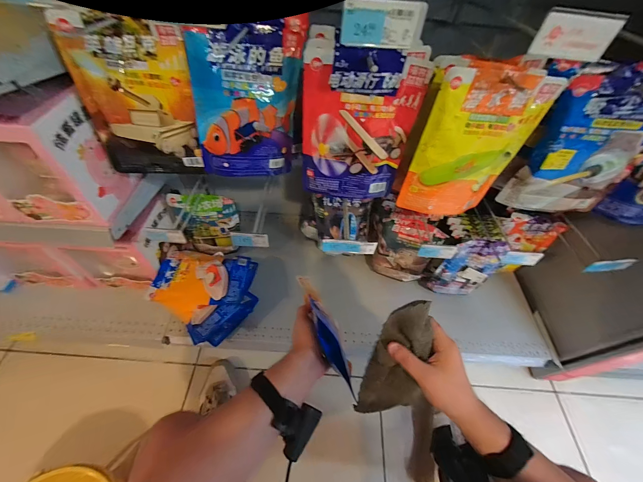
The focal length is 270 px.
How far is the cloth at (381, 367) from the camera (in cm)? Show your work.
Edges: (416, 300), (384, 410)
Physical size ≈ 16.4 cm
Size in the image = √((416 - 384)² + (410 - 300)²) = 115 px
Depth = focal length · physical size / size in the image = 270 · 16.4 / 115 = 38.5 cm
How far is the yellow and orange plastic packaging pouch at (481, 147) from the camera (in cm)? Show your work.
Edges: (504, 62), (445, 216)
Physical size ≈ 29.6 cm
Size in the image = √((504 - 445)² + (216 - 62)²) = 165 px
Depth = focal length · physical size / size in the image = 270 · 29.6 / 165 = 48.4 cm
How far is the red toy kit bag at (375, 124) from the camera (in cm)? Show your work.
Edges: (333, 28), (333, 196)
Physical size ≈ 30.4 cm
Size in the image = 196 - 28 = 168 px
Depth = focal length · physical size / size in the image = 270 · 30.4 / 168 = 48.9 cm
